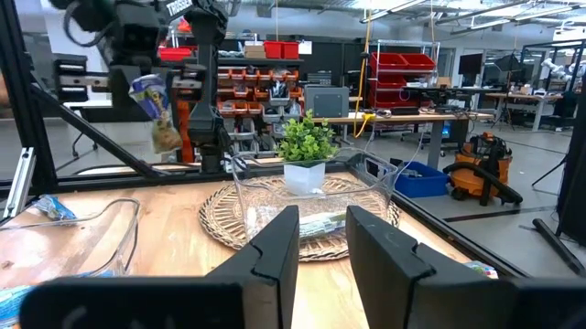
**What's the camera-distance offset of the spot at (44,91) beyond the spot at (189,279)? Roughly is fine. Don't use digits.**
five hundred ninety-three millimetres

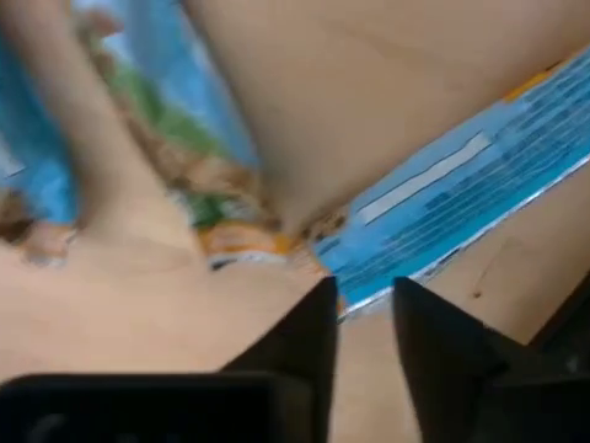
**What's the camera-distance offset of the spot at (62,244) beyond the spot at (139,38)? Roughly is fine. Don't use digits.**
forty-six millimetres

